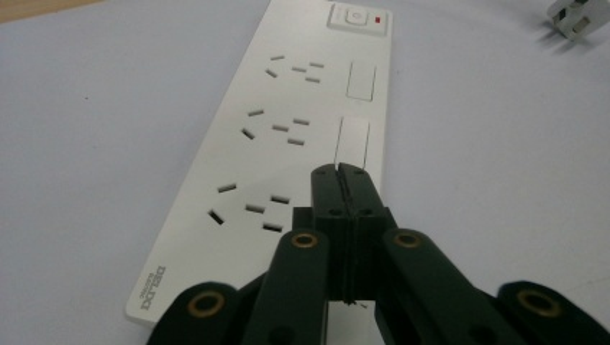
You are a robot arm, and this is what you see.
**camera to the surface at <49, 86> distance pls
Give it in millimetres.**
193 millimetres

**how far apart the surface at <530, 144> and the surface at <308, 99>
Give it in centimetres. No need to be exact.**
14 centimetres

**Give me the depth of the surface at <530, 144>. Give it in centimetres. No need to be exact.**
19 centimetres

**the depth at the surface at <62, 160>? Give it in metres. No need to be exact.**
0.17 metres

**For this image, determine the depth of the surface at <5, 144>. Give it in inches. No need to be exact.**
7 inches

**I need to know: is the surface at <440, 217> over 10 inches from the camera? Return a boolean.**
false

